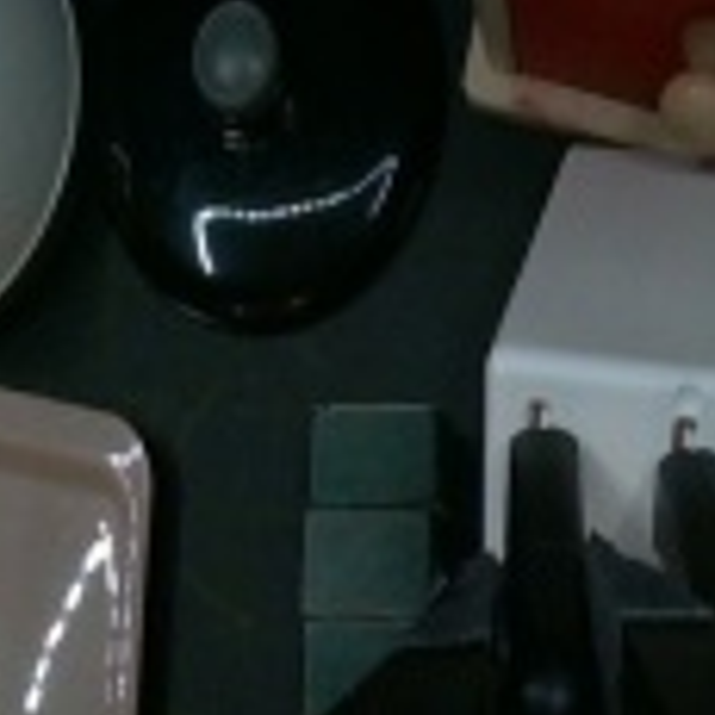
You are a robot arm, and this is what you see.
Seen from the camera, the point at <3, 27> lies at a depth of 30.4 cm.
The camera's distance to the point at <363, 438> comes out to 27.0 cm.
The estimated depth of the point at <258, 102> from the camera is 29.6 cm.
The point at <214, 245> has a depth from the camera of 30.8 cm.
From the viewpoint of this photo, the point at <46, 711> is 30.9 cm away.
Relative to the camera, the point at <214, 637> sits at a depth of 30.6 cm.
